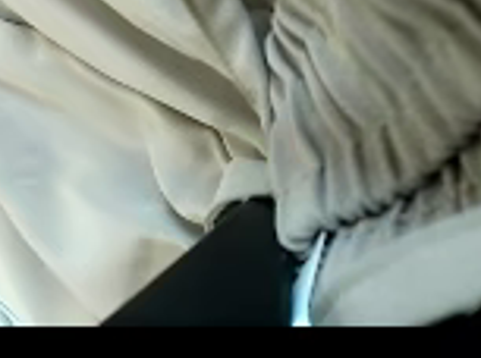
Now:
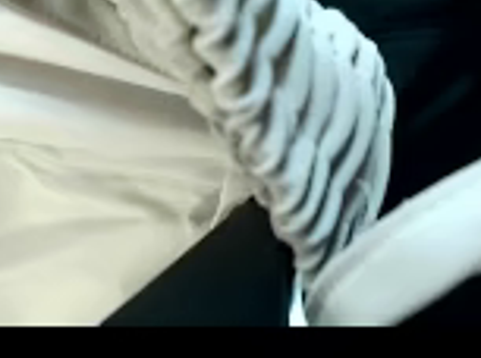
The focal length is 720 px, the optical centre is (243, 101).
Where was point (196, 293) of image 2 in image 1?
on the gripper
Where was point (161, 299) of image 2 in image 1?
on the gripper
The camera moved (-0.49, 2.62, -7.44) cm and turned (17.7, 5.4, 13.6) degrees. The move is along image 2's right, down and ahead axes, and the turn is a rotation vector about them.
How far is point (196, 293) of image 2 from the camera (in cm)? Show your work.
In image 1: it moves with the camera, so can't triangulate
Depth by eye ≈ 10.5 cm
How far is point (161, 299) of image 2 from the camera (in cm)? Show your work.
In image 1: it moves with the camera, so can't triangulate
Depth by eye ≈ 10.3 cm
